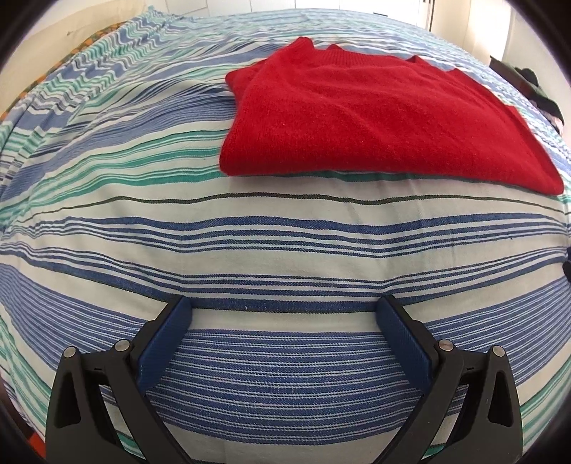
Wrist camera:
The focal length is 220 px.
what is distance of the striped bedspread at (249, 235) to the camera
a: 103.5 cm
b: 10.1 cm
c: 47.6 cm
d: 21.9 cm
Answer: b
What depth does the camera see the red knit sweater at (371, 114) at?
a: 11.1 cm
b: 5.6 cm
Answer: a
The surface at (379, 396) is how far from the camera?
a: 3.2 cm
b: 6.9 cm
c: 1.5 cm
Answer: b
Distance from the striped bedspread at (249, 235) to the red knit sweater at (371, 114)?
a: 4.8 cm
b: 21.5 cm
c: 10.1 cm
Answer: c
